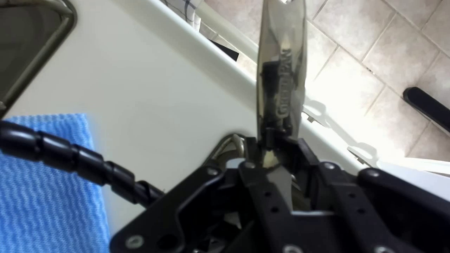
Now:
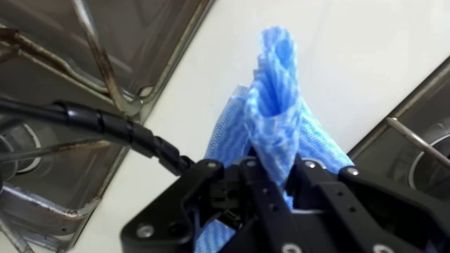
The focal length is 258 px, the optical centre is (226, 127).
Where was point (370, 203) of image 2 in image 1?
on the gripper
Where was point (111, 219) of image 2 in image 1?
out of view
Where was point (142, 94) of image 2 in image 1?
out of view
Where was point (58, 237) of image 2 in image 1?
out of view
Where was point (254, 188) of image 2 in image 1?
on the gripper
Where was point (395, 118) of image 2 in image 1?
hidden
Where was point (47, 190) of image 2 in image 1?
out of view
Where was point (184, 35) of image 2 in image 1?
out of view
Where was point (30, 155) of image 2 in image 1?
out of view
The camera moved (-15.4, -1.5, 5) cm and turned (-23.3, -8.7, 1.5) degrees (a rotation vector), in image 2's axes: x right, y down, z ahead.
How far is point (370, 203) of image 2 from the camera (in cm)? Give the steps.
Match in image 1: it moves with the camera, so can't triangulate
Depth by eye ~ 10.9 cm
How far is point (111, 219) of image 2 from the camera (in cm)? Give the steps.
Match in image 1: out of view, so can't triangulate
Depth by eye ~ 27.9 cm
